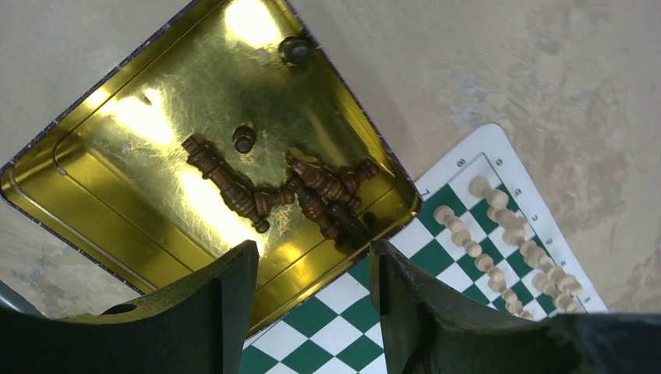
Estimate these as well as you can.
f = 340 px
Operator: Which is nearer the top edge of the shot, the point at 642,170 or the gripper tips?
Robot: The point at 642,170
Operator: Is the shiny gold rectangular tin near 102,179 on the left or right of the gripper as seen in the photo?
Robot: Left
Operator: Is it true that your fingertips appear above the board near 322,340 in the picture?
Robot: Yes
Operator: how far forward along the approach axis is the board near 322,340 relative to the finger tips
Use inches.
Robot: Roughly 1.0in
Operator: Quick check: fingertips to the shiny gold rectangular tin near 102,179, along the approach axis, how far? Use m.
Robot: Roughly 0.068m
